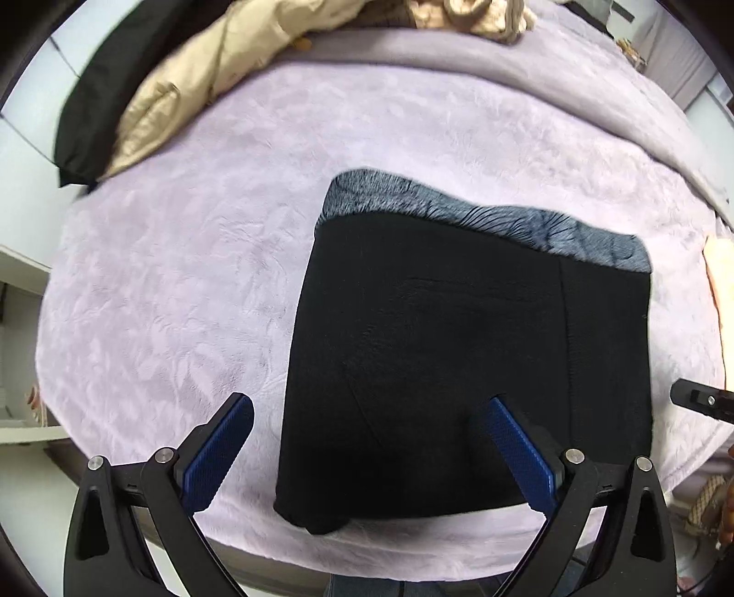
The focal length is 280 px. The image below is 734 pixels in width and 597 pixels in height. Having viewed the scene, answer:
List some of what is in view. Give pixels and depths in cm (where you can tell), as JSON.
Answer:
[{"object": "lilac blanket", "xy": [184, 276], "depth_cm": 21.4}, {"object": "black garment", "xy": [101, 92]}, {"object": "beige jacket", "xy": [184, 83]}, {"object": "black pants", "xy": [459, 322], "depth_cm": 13.7}]

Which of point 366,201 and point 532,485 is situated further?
point 366,201

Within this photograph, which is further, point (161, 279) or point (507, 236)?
point (161, 279)

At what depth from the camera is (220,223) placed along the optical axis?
0.733ft

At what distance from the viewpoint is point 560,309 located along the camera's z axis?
14.1cm

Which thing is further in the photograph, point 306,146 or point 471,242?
point 306,146

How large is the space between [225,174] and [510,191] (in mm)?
278

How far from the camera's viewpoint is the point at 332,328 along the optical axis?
0.14m

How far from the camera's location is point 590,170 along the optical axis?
233 millimetres

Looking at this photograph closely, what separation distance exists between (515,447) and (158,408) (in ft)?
0.83

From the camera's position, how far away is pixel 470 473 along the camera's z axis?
121 mm

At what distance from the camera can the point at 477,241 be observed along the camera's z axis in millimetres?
144

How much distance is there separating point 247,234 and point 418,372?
0.598ft

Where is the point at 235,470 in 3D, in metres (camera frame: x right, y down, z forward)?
(-0.099, 0.118, 0.171)

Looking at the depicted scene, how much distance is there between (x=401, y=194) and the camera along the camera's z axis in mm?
148

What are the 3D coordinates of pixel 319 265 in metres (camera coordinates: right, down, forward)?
(-0.026, -0.025, 0.149)

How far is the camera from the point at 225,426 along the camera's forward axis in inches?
3.36

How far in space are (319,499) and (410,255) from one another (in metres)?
0.13
